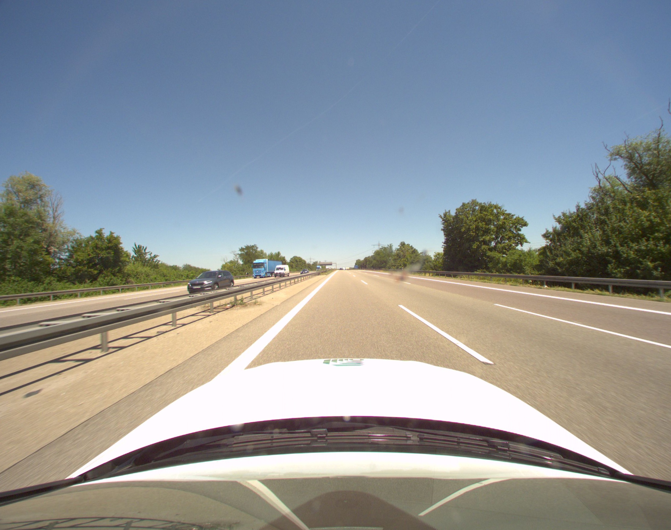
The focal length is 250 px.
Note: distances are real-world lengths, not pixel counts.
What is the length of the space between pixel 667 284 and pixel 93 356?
18795 mm

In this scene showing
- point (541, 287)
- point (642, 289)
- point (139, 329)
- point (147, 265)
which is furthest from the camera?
point (147, 265)

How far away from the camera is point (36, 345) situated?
3.45 m

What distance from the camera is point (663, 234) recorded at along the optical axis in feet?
42.2

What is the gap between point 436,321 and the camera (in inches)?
271

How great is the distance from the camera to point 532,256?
24887mm

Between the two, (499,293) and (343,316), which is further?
(499,293)

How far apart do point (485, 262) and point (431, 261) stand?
62.9ft

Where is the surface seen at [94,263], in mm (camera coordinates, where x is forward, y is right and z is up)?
(26593, -26056, 54)

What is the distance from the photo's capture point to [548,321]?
22.0 feet

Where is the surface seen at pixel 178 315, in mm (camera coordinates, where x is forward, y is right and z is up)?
(8525, -5489, -1744)

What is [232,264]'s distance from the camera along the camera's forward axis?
63038mm

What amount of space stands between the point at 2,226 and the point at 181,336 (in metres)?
27.8

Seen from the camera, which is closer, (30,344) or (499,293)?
(30,344)

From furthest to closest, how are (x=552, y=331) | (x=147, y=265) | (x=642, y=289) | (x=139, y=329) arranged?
1. (x=147, y=265)
2. (x=642, y=289)
3. (x=139, y=329)
4. (x=552, y=331)

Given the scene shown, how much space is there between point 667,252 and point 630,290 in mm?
2306

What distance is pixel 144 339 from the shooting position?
219 inches

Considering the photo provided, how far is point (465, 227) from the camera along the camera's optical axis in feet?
109

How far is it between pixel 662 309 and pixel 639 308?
58 centimetres

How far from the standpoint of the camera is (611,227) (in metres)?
14.5

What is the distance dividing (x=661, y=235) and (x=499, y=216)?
19394 millimetres

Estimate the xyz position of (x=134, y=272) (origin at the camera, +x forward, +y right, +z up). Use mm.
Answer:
(34717, -28447, -1284)

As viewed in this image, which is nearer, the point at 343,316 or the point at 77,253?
the point at 343,316
